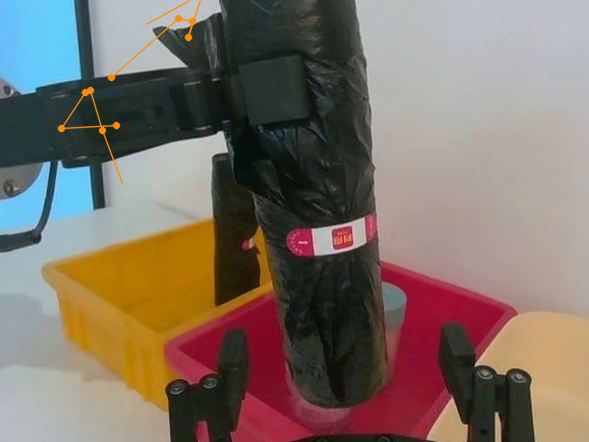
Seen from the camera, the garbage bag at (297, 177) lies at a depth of 15 cm.
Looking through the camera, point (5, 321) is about 46 cm away.
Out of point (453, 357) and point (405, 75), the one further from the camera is point (405, 75).
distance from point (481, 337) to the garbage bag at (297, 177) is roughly 32 cm
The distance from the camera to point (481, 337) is 40 cm.
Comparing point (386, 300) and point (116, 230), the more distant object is point (116, 230).
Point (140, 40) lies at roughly 73 cm from the camera.
